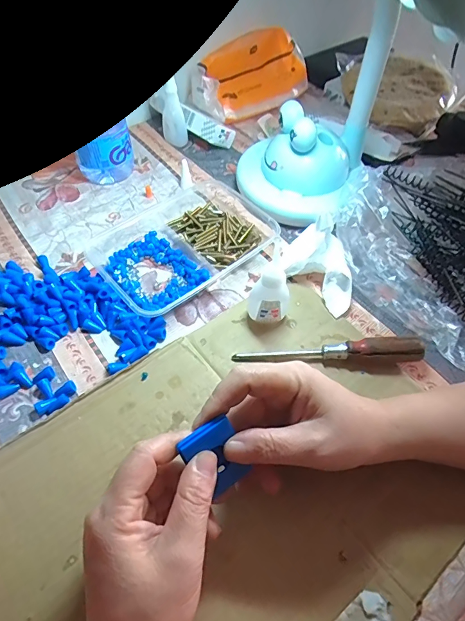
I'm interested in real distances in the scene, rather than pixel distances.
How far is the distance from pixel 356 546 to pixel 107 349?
0.786 ft

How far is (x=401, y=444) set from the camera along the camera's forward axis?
26.2cm

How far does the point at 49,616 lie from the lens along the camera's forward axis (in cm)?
24.2

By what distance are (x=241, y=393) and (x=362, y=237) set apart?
223mm

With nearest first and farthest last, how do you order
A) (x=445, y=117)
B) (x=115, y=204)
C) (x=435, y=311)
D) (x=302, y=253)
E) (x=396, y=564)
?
(x=396, y=564) → (x=435, y=311) → (x=302, y=253) → (x=115, y=204) → (x=445, y=117)

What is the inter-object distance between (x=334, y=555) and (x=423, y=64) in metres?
0.663

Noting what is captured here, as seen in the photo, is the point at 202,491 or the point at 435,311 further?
the point at 435,311

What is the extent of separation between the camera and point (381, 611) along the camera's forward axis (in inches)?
9.87

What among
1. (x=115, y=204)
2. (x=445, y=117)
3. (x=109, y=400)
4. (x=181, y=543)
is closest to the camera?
(x=181, y=543)

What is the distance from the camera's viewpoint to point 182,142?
0.535m

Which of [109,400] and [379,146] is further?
[379,146]

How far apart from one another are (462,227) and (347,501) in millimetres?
304

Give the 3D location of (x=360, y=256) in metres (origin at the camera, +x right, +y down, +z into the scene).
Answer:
(0.124, -0.052, 0.396)

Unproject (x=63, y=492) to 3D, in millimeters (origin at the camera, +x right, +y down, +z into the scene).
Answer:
(-116, 125, 282)

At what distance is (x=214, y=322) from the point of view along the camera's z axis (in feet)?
1.209

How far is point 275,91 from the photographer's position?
61.8 cm

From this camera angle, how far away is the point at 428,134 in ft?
1.817

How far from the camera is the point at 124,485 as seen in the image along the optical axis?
0.707 feet

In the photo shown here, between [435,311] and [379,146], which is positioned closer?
[435,311]

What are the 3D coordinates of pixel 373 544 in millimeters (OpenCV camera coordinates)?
(94, 156, 273)

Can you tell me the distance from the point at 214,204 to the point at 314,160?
0.119 meters

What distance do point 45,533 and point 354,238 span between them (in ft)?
1.133

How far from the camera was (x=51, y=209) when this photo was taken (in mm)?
460
